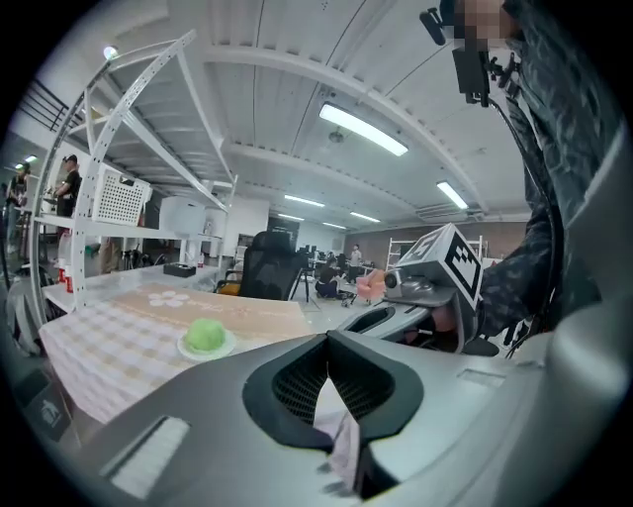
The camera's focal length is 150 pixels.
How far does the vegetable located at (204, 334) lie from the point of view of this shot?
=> About 0.9 feet.
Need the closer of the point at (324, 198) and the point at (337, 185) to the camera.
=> The point at (337, 185), by the look of it.
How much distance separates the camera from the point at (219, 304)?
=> I'd say 1.8 feet.
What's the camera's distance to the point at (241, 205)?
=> About 16.2 feet.
